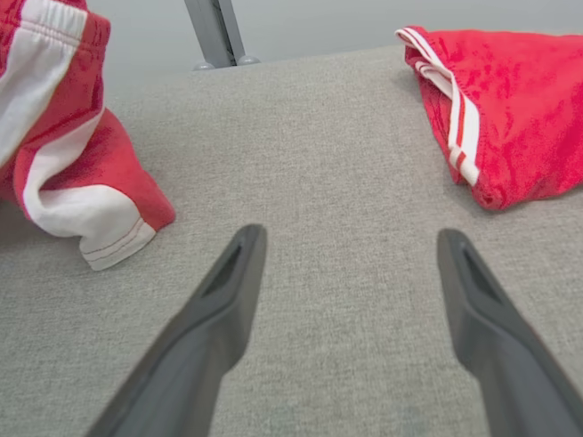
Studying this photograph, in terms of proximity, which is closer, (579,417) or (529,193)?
(579,417)

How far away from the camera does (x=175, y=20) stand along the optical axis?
653 mm

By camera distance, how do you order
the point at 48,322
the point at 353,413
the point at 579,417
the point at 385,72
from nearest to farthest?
the point at 579,417 < the point at 353,413 < the point at 48,322 < the point at 385,72

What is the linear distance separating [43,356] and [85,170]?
87mm

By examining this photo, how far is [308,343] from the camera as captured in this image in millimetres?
185

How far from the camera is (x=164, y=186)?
273mm

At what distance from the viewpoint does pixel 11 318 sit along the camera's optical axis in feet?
0.73

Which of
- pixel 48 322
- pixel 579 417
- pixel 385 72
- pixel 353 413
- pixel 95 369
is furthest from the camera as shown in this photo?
pixel 385 72

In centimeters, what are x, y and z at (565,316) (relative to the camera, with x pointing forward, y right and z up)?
(17.1, 11.7, -4.2)

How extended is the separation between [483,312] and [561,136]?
0.19 meters

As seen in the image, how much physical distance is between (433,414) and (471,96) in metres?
0.19

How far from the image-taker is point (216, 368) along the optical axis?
0.08m

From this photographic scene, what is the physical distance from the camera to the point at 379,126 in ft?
0.93

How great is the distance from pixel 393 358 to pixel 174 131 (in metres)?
0.23

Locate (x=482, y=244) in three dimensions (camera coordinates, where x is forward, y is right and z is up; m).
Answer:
(0.202, 0.094, -0.013)

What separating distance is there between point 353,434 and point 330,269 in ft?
0.25

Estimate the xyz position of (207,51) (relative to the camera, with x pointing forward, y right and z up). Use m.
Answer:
(0.685, -0.126, 0.257)

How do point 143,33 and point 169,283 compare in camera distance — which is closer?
point 169,283

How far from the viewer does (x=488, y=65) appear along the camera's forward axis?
0.27 meters

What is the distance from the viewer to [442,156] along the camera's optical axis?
0.822ft

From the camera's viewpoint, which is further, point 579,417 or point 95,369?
point 95,369

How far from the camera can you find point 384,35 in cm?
64.3

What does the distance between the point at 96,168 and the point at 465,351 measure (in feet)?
0.66
